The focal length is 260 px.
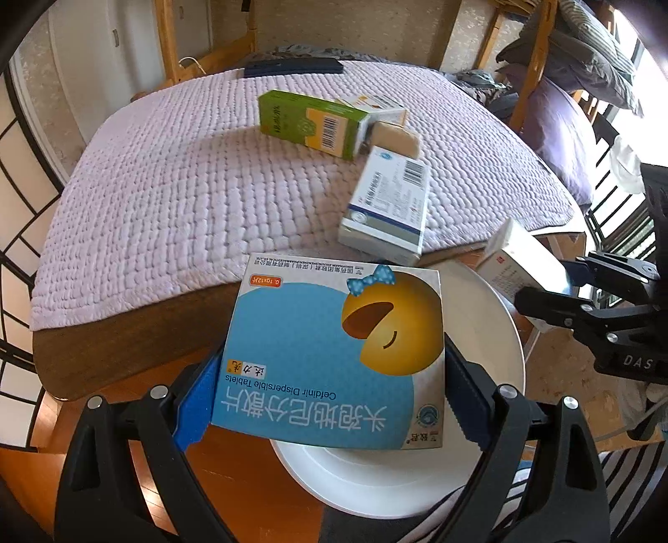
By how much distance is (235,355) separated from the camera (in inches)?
3.68

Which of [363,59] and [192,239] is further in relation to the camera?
[363,59]

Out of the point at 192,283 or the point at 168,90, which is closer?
the point at 192,283

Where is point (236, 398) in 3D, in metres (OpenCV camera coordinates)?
(-0.035, 0.048, 0.085)

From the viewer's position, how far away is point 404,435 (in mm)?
77

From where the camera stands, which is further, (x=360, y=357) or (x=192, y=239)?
(x=192, y=239)

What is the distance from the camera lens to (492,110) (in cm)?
114.5

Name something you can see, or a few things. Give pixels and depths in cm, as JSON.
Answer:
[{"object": "flat blue box", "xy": [330, 351], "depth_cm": 9.5}]

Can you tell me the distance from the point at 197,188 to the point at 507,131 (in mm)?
529

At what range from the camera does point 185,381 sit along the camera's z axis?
0.075 metres

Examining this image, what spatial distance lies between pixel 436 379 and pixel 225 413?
82 millimetres

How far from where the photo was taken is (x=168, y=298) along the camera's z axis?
16.3 centimetres

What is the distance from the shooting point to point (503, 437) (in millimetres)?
47

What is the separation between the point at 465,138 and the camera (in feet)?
0.994

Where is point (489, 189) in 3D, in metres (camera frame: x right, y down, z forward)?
(0.189, -0.096, 0.255)

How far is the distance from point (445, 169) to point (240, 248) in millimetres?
234

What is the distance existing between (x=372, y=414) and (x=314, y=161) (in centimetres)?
22.9

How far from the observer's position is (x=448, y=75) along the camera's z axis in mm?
1596
